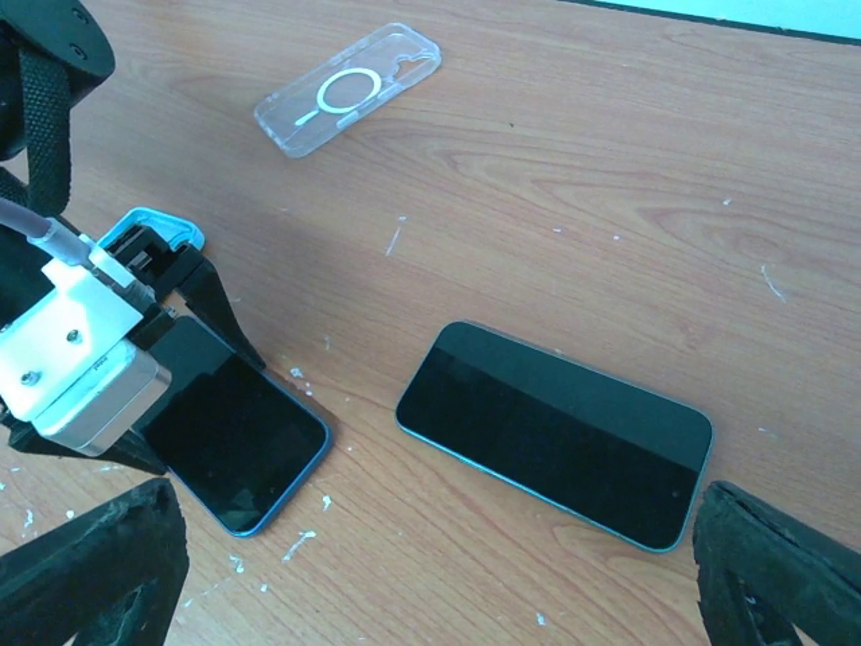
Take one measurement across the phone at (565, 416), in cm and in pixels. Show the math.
Physical span ≈ 6.9 cm
Endpoints: (529, 491), (589, 369)
Span in the image = √((589 - 529)² + (491 - 369)²) = 136 px
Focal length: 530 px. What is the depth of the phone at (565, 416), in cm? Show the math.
Depth = focal length · physical span / span in the image = 530 · 6.9 / 136 = 26.9 cm
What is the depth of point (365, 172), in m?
0.384
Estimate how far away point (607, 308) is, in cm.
29.5
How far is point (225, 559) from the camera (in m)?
0.265
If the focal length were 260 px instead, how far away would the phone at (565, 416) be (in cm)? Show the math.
Depth = focal length · physical span / span in the image = 260 · 6.9 / 136 = 13.2 cm
